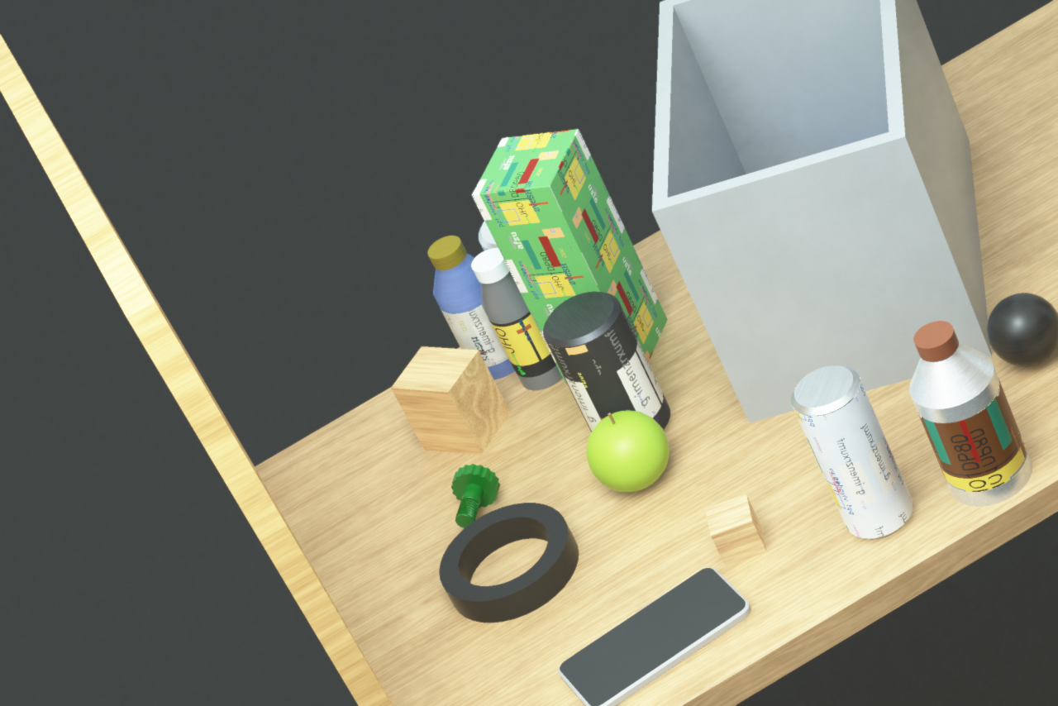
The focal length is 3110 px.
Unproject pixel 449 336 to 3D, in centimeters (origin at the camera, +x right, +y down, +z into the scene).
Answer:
(-9.9, -2.1, 385.0)

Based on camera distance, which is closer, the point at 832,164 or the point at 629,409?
the point at 832,164

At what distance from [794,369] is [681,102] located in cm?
24.0

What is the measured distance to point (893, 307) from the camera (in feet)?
7.877

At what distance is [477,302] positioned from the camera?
8.574ft

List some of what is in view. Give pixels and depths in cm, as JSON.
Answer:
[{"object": "block", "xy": [450, 400], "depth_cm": 255.2}, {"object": "can", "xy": [852, 451], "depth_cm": 225.8}]

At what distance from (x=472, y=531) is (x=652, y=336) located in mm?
252

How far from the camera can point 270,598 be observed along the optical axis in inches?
140.96

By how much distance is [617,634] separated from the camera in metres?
2.331

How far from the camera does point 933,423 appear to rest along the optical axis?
225.7 cm

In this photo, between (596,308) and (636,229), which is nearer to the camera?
(596,308)

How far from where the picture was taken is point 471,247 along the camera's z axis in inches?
156.88

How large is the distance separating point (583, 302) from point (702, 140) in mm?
179

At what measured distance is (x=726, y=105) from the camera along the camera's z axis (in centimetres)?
263.8

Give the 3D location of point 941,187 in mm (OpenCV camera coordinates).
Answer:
(320, -129, 2413)

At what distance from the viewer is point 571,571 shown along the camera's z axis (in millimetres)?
2418

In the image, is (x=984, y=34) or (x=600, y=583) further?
(x=984, y=34)

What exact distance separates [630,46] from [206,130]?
673 mm
